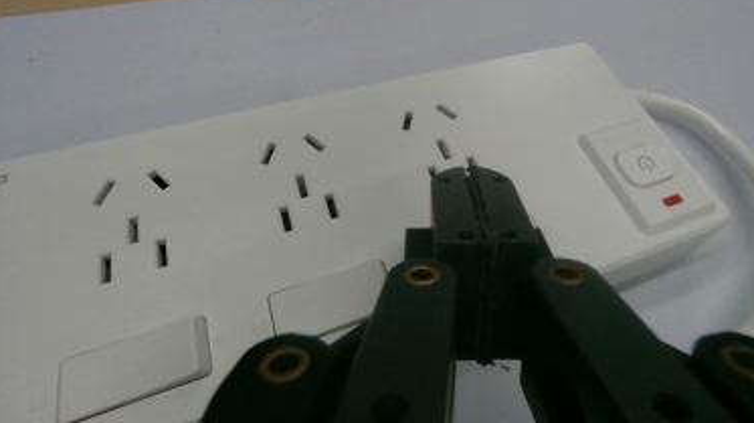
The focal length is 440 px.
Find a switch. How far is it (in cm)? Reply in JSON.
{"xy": [150, 363], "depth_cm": 9.6}
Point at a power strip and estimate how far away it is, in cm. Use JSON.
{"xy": [201, 235], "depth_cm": 11.5}
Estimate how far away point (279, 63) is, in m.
0.189
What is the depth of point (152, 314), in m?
0.103
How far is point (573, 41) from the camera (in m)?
0.213
